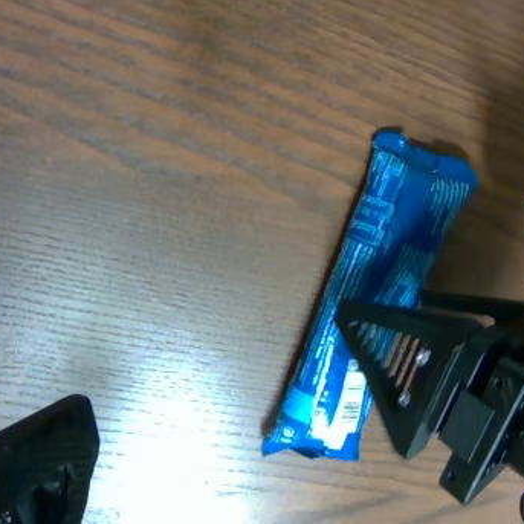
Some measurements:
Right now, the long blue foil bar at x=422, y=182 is 0.203m from the gripper tips.
